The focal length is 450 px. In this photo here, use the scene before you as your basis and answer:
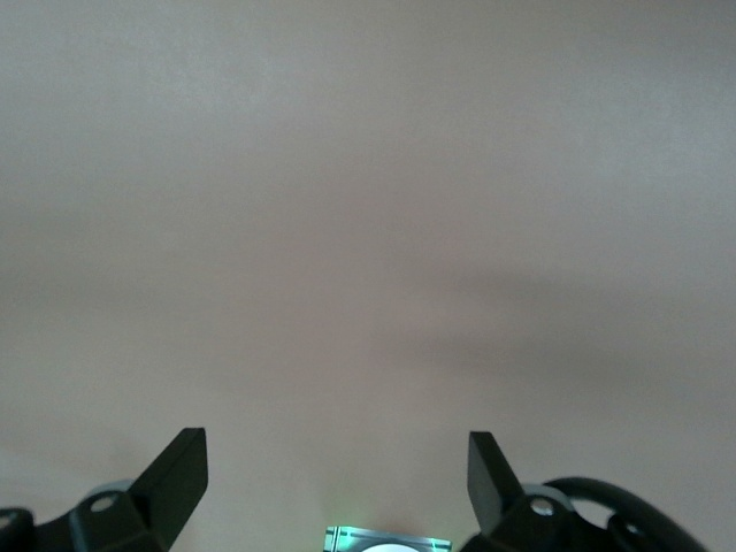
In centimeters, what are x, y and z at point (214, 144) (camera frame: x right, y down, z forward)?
(-18.9, -16.1, 53.4)

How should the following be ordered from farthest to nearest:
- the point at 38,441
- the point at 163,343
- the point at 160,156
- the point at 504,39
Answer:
1. the point at 38,441
2. the point at 163,343
3. the point at 160,156
4. the point at 504,39

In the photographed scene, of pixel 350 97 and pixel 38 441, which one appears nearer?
pixel 350 97

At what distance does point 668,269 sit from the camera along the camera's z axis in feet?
1.857

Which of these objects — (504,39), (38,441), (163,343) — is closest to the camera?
(504,39)

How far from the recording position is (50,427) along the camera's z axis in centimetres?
64.0

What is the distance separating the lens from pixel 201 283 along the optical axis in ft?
1.904

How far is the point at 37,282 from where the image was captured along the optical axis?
22.95 inches

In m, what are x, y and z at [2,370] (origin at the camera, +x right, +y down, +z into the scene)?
(-0.515, 0.130, 0.617)

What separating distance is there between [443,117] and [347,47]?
0.135 m

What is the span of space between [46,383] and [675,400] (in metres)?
0.883

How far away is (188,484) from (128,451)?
2.060ft

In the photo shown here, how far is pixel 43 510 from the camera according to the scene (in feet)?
2.225

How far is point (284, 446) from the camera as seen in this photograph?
0.643 metres

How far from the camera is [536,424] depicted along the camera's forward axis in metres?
0.628

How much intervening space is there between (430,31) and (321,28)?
0.405 ft

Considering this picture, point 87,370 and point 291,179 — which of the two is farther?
point 87,370

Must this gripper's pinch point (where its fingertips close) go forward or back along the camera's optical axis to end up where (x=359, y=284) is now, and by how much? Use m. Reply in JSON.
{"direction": "forward", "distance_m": 0.413}

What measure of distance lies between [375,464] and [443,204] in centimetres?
38.6

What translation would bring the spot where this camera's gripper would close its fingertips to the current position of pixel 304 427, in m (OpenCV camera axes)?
(-0.085, 0.154, 0.471)

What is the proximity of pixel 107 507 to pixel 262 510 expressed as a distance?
65.4 cm

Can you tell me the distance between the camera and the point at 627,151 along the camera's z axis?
1.736 ft

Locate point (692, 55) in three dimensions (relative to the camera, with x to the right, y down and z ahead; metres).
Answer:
(0.366, -0.252, 0.501)

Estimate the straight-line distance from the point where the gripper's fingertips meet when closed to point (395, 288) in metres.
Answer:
0.418

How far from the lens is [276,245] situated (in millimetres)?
565

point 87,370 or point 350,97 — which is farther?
point 87,370

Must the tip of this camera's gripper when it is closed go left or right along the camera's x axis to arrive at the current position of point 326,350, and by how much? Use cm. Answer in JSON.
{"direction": "left", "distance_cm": 5.0}
